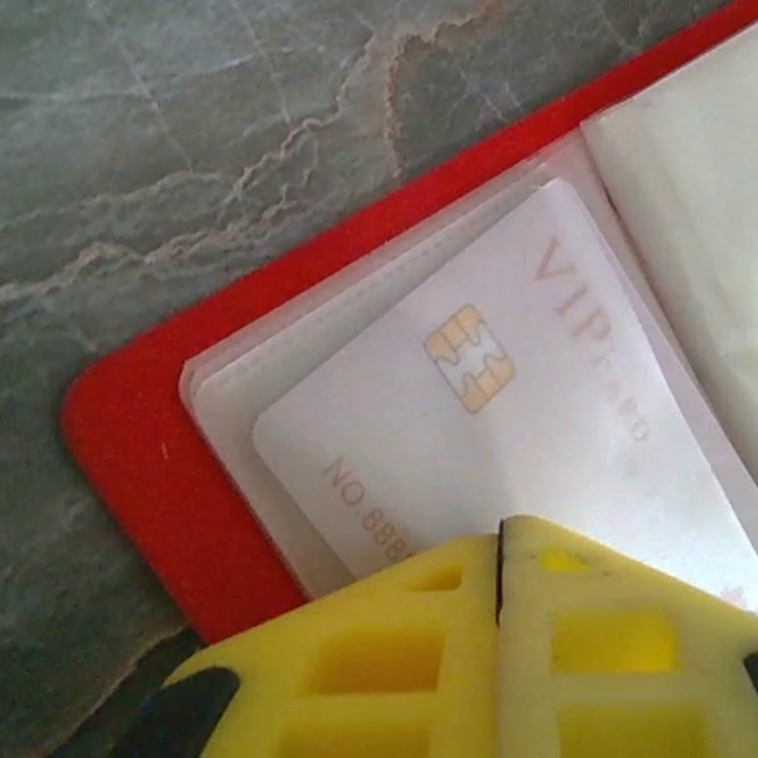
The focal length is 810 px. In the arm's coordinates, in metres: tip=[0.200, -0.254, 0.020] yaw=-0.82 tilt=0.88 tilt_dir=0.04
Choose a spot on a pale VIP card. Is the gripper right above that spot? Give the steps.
Pale VIP card: pixel (472, 410)
Going straight down, the gripper lands at: (458, 553)
Gap right in the image ≈ -0.003 m
Gap up in the image ≈ 0.018 m
Image right, in the arm's axes = (cos(yaw), sin(yaw)) = (cos(-0.82), sin(-0.82)) = (0.682, -0.731)
Image up, in the arm's axes = (-sin(yaw), cos(yaw)) = (0.731, 0.682)
Move = gap right * image right + gap up * image up = -0.003 * (0.682, -0.731) + 0.018 * (0.731, 0.682) = (0.011, 0.014) m
Target = tip + move = (0.200, -0.254) + (0.011, 0.014) = (0.211, -0.240) m
Distance to move = sqrt(0.011^2 + 0.014^2) = 0.018 m
Lined up (within 0.02 m)? 0.018 < 0.02, so yes
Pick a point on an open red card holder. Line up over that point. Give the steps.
Open red card holder: pixel (134, 431)
Going straight down, the gripper lands at: (458, 553)
Gap right in the image ≈ -0.039 m
Gap up in the image ≈ 0.016 m
Image right, in the arm's axes = (cos(yaw), sin(yaw)) = (cos(-0.82), sin(-0.82)) = (0.682, -0.731)
Image up, in the arm's axes = (-sin(yaw), cos(yaw)) = (0.731, 0.682)
Move = gap right * image right + gap up * image up = -0.039 * (0.682, -0.731) + 0.016 * (0.731, 0.682) = (-0.015, 0.039) m
Target = tip + move = (0.200, -0.254) + (-0.015, 0.039) = (0.185, -0.215) m
Distance to move = sqrt((-0.015)^2 + 0.039^2) = 0.042 m
Lined up before the move (within 0.02 m)? 0.042 >= 0.02, so no
